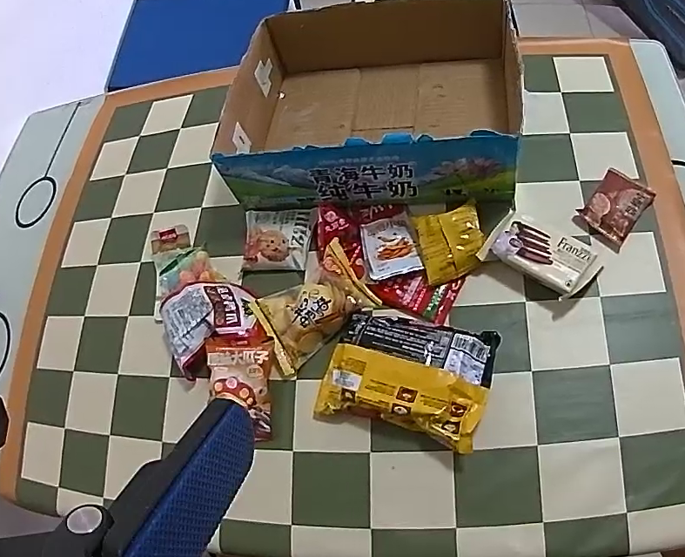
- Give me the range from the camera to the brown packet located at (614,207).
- 54.9cm
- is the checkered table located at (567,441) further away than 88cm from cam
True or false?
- False
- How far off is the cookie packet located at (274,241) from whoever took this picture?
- 63.1cm
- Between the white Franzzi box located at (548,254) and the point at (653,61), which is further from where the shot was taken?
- The point at (653,61)
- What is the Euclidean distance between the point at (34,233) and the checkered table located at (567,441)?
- 84.2cm
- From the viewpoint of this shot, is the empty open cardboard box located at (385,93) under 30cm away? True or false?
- False
